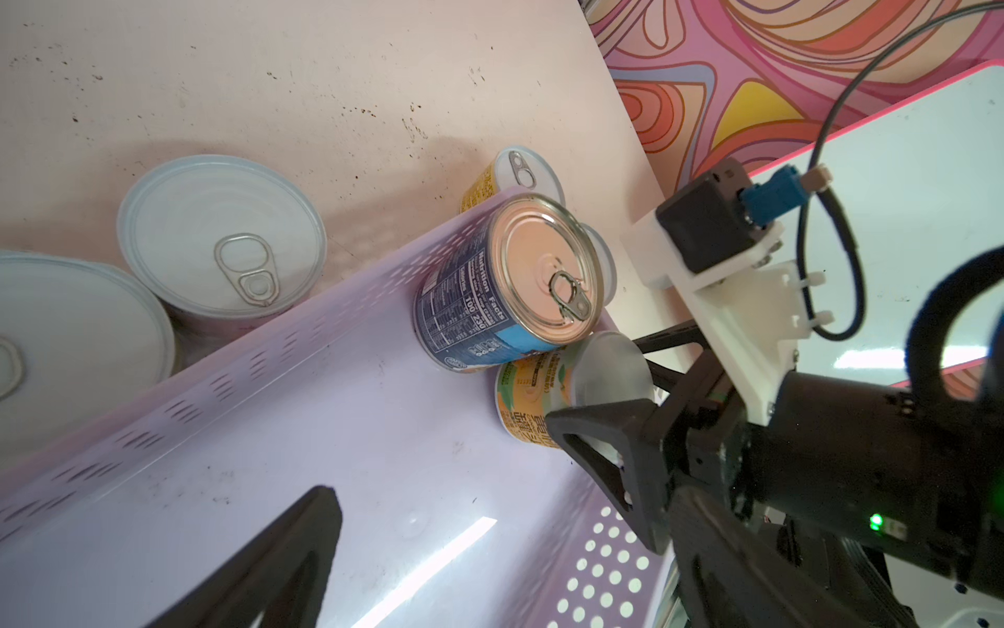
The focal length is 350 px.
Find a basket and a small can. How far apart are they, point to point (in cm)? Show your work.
Basket: at (326, 435), depth ≈ 21.0 cm
Small can: at (535, 399), depth ≈ 23.1 cm
Difference in the image plane ≈ 12.8 cm
Depth difference = 23.1 − 21.0 = 2.1 cm
Straight-line distance = √(difference in the image plane² + depth difference²) = √(12.8² + 2.1²) = 13.0 cm
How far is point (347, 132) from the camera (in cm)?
27.4
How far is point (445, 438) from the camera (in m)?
0.252
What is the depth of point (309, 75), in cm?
26.8
